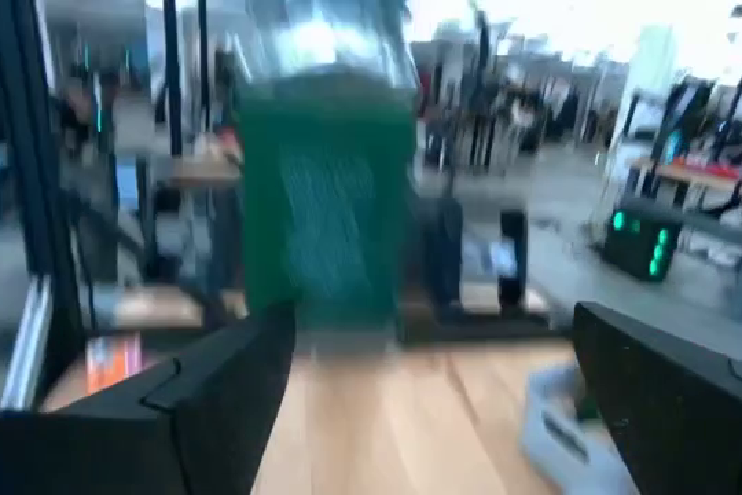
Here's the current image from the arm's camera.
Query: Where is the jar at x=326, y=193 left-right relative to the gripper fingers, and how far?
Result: My estimate is 1.1 in left.
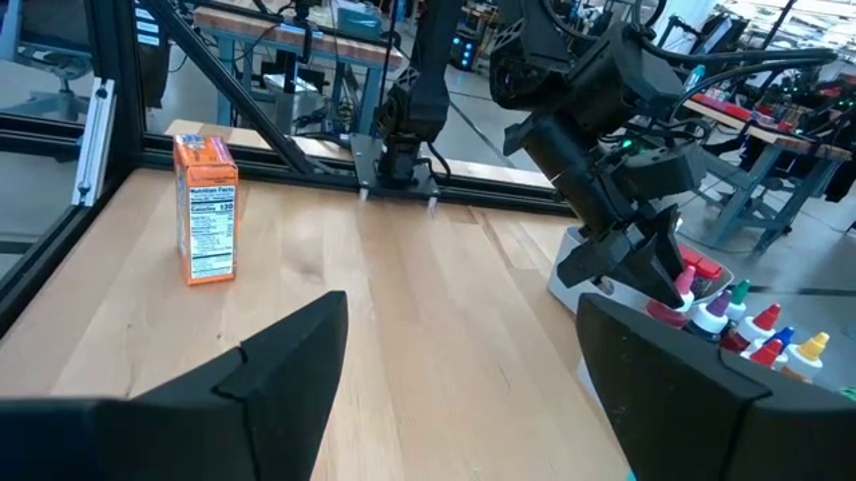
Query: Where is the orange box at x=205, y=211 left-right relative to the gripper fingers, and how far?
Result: My estimate is 7.9 in left.
